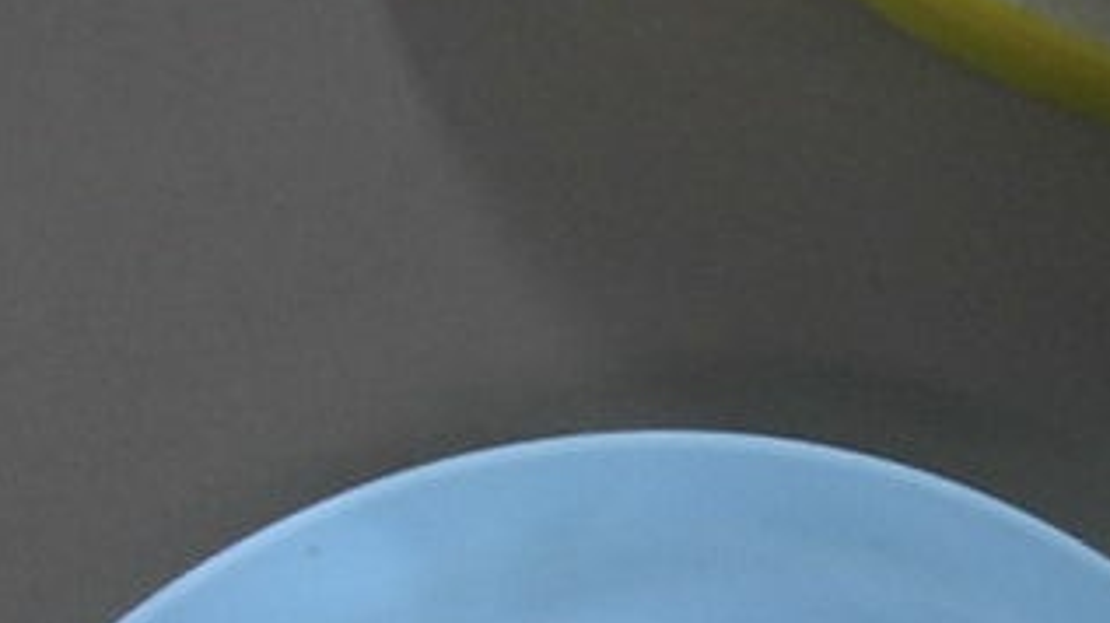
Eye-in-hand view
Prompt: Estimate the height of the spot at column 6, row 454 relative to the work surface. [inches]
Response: Roughly 0.0 inches

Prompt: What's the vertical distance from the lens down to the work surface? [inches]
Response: Roughly 8.0 inches

